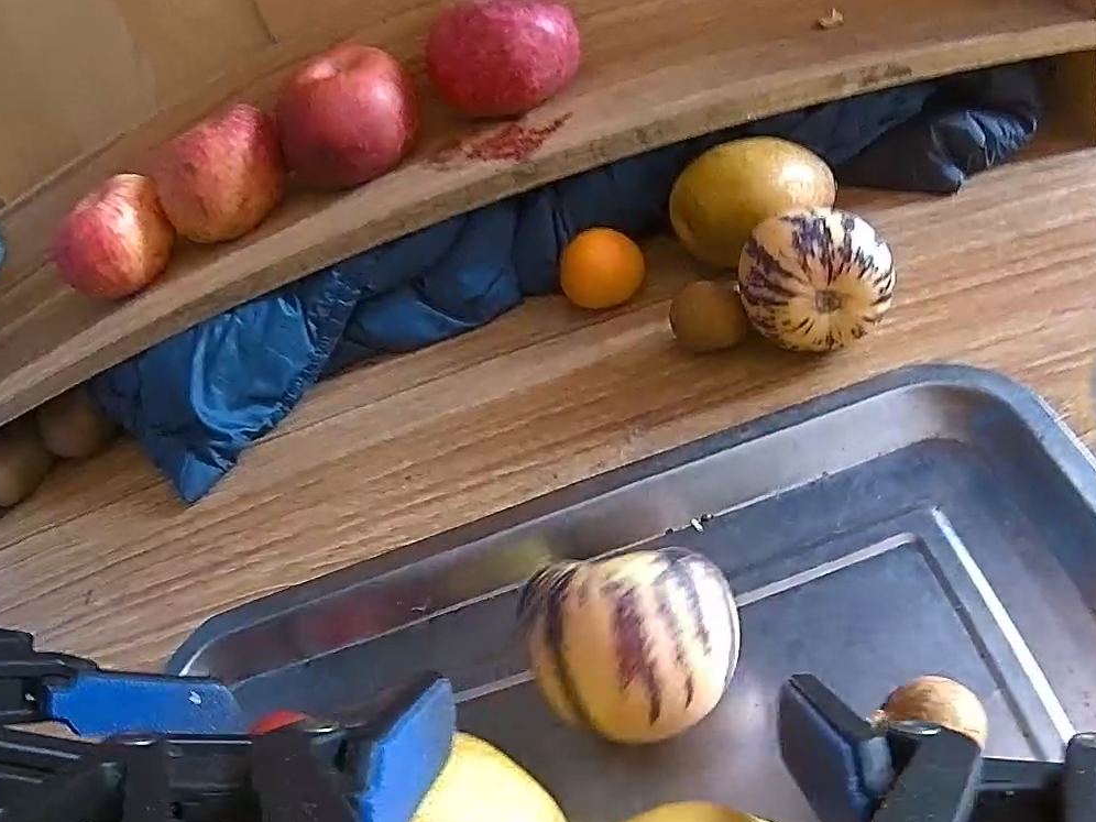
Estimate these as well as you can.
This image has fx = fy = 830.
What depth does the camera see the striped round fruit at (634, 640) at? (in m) The camera is 0.177 m from the striped round fruit at (634, 640).
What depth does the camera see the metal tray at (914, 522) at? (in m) The camera is 0.227 m from the metal tray at (914, 522).
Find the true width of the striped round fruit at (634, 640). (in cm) I'd say 4.9 cm.
